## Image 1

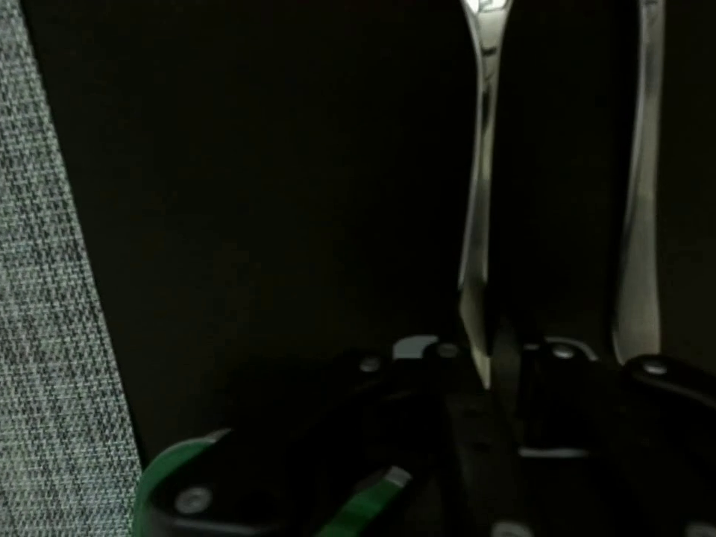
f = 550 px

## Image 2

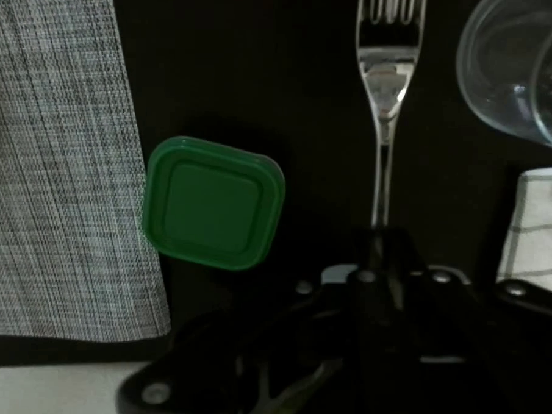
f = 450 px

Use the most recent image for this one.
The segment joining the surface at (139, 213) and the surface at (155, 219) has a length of 4 centimeters.
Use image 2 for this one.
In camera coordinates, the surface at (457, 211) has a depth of 33 centimeters.
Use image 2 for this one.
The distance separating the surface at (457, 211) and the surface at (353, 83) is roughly 12 centimeters.
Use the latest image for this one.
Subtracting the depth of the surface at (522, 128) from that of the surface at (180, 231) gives 5 centimeters.
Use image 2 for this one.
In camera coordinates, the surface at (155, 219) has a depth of 31 centimeters.
